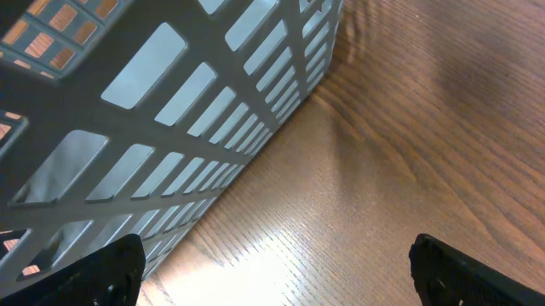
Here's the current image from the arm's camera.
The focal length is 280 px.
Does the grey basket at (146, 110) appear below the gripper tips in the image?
No.
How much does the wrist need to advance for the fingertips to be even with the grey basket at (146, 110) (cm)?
Roughly 1.0 cm ahead of the tips.
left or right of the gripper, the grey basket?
My answer: left.
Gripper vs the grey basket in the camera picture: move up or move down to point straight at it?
I'd say up.
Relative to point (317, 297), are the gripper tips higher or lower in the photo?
In the photo, the gripper tips appear higher than point (317, 297).
